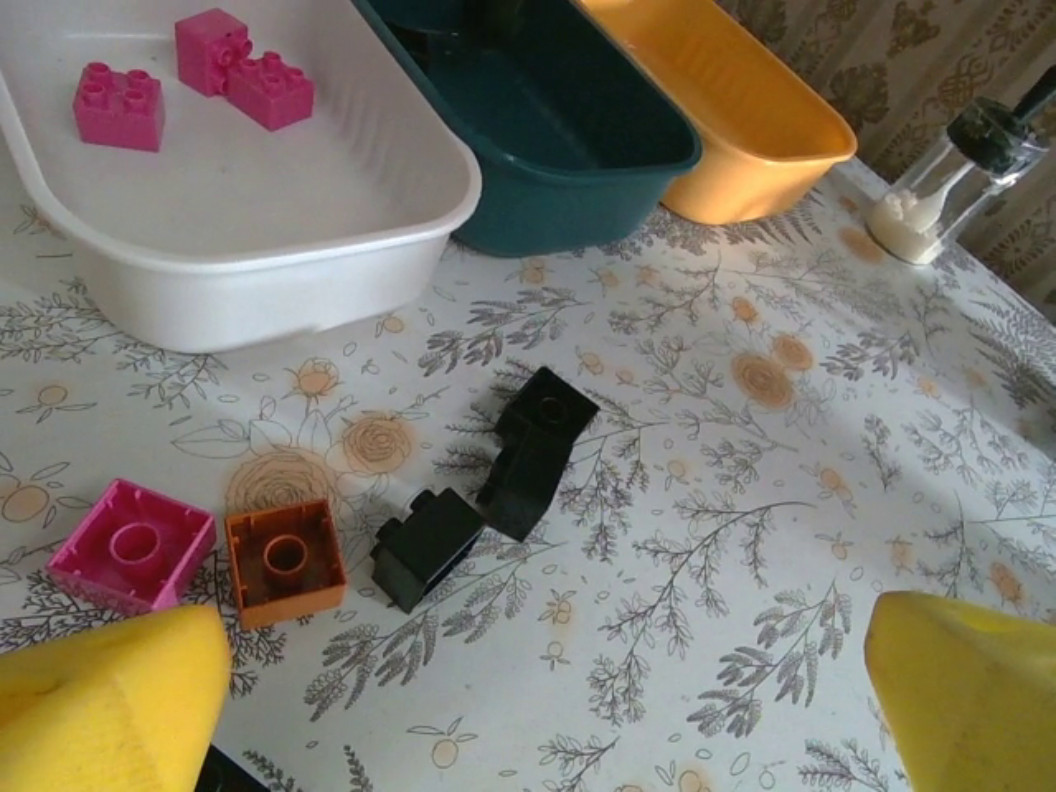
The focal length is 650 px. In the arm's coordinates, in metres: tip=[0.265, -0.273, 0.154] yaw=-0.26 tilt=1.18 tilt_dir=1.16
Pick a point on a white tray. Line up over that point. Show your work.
White tray: at (248, 273)
Spot straight below the gripper: (395, 788)
Error right in the image ≈ -0.078 m
Error up in the image ≈ 0.137 m
Image right, in the arm's axes = (cos(yaw), sin(yaw)) = (cos(-0.26), sin(-0.26)) = (0.966, -0.257)
Image up, in the arm's axes = (-sin(yaw), cos(yaw)) = (0.257, 0.966)
Move = error right × image right + error up × image up = -0.078 × (0.966, -0.257) + 0.137 × (0.257, 0.966) = (-0.040, 0.152) m
New position = tip + move = (0.265, -0.273) + (-0.040, 0.152) = (0.225, -0.121) m
Length of the move = √((-0.040)² + 0.152²) = 0.157 m
Already lined up (within 0.02 m)? 0.157 ≥ 0.02, so no
